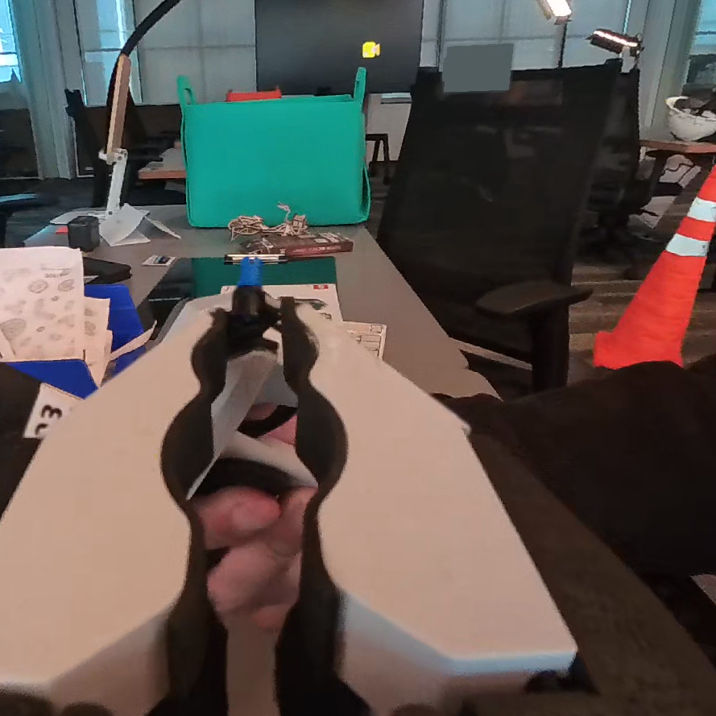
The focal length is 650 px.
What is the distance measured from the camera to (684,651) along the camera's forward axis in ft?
0.235

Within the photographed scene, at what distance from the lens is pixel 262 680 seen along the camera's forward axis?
336 mm

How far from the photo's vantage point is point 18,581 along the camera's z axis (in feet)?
0.220

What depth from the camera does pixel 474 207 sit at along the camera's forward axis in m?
1.363

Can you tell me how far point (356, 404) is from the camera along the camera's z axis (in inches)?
4.03

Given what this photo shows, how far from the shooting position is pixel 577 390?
405 millimetres
